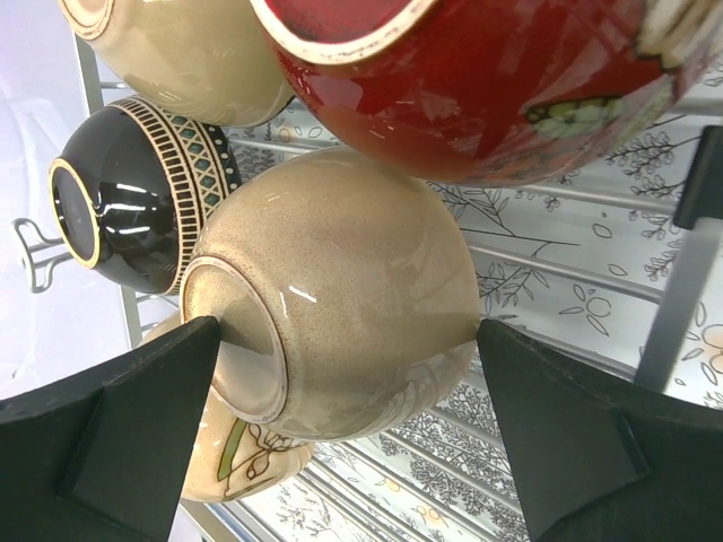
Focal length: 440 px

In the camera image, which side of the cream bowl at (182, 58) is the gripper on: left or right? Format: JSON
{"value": "right"}

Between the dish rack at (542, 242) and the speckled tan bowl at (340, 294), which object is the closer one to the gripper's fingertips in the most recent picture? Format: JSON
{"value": "speckled tan bowl"}

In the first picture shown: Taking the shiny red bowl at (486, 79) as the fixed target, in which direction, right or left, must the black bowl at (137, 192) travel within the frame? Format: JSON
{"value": "right"}

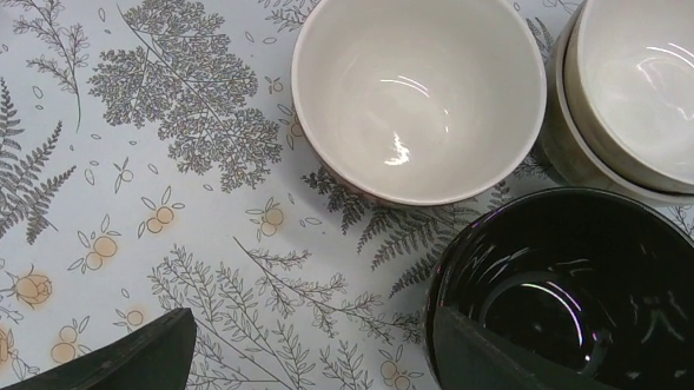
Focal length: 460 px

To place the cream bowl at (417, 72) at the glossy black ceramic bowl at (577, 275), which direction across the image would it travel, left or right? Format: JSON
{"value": "right"}

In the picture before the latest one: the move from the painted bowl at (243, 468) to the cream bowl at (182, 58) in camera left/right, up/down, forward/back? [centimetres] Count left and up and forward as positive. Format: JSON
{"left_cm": 0.7, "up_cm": 16.0, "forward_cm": -5.5}

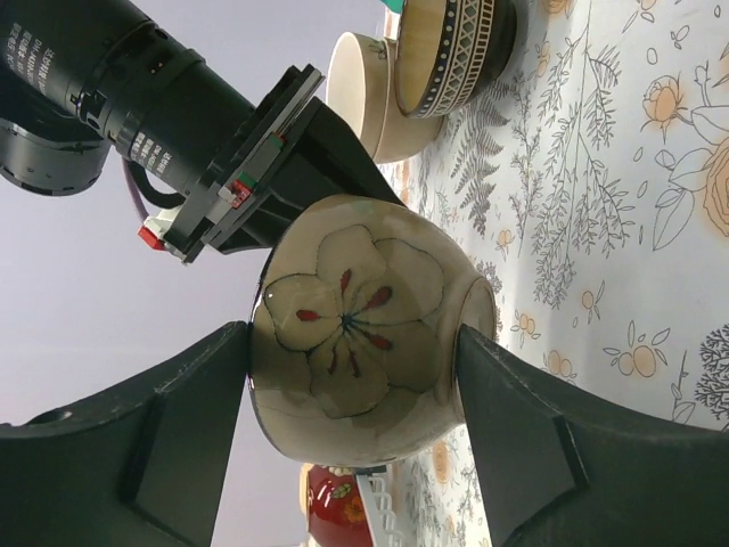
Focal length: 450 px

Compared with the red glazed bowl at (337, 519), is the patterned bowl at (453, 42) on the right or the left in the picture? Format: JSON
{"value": "right"}

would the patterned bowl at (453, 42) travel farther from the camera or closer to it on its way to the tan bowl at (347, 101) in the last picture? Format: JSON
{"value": "farther"}

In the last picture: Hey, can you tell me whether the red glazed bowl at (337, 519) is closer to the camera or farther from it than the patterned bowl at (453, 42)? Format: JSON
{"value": "farther"}

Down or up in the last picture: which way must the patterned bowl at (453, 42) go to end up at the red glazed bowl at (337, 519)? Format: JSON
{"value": "down"}

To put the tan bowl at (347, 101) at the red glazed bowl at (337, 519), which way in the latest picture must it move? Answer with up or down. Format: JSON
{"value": "down"}

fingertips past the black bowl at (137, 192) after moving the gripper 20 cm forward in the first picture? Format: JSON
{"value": true}

